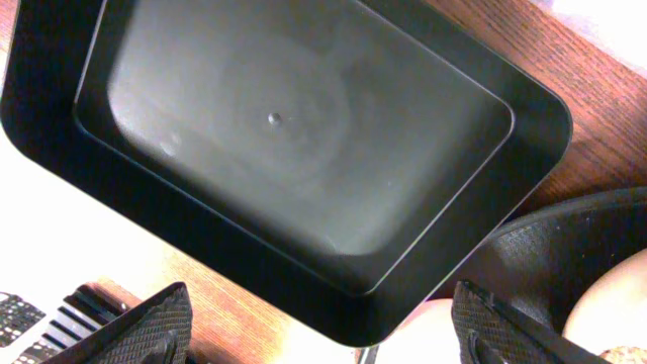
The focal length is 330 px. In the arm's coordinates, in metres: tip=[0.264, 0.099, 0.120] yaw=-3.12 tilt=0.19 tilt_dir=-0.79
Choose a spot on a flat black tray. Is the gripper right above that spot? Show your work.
Flat black tray: at (294, 142)
Spot straight below the gripper: (351, 172)
Offset right in the picture ≈ -0.039 m
Offset up in the picture ≈ 0.019 m
Picture right, in the arm's axes = (cos(yaw), sin(yaw)) = (cos(-3.12), sin(-3.12)) = (-1.000, -0.022)
Picture up, in the arm's axes = (-sin(yaw), cos(yaw)) = (0.022, -1.000)
Move = offset right · picture right + offset up · picture up = -0.039 · (-1.000, -0.022) + 0.019 · (0.022, -1.000) = (0.039, -0.018) m
New position = tip + move = (0.264, 0.099) + (0.039, -0.018) = (0.303, 0.081) m
Length of the move = √(0.039² + (-0.018)²) = 0.043 m
Lined up (within 0.02 m)? 0.043 ≥ 0.02, so no
